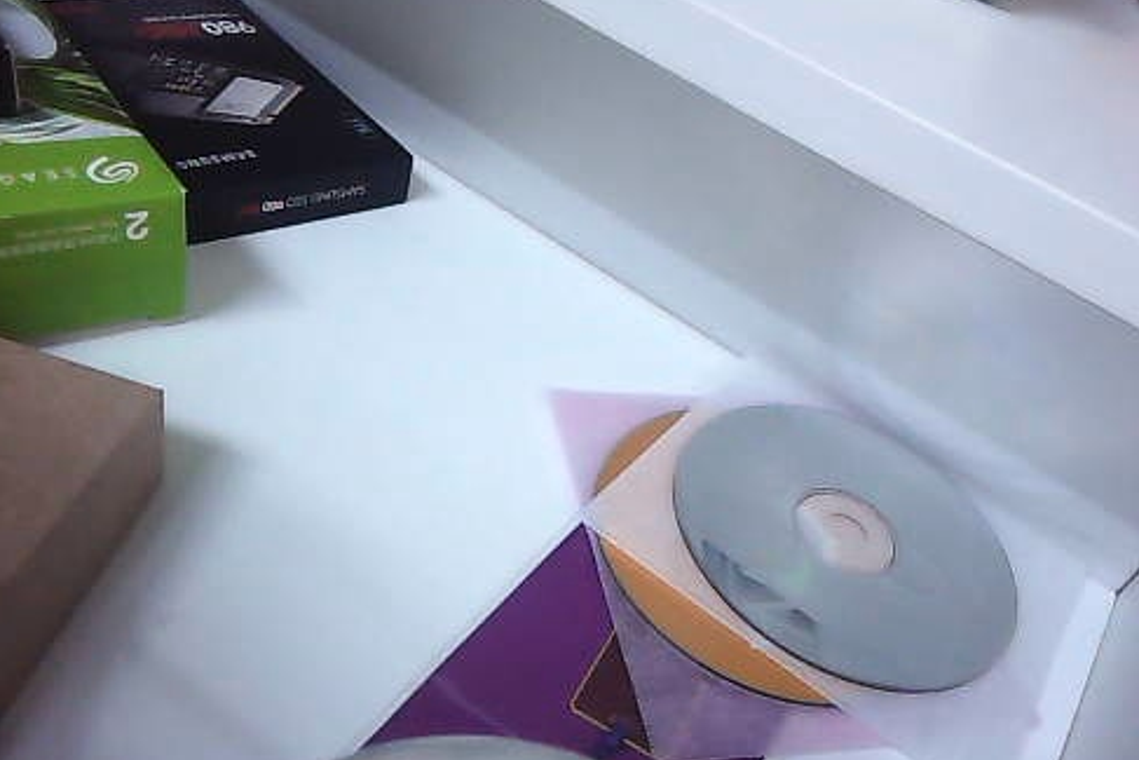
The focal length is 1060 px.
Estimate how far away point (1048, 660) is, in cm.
34.1
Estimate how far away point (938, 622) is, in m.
0.335
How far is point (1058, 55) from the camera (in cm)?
29.7
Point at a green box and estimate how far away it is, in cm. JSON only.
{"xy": [33, 224], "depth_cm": 29.3}
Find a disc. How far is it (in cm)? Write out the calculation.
Position in the image: (851, 554)
Edges: (684, 448), (1004, 648)
Apparent size = √((1004 − 684)² + (648 − 448)²) = 377 px
Physical size ≈ 11.9 cm
Depth = focal length × physical size ÷ apparent size = 1060 × 11.9 ÷ 377 = 33.5 cm
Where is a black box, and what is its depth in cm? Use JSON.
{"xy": [268, 148], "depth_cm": 39.7}
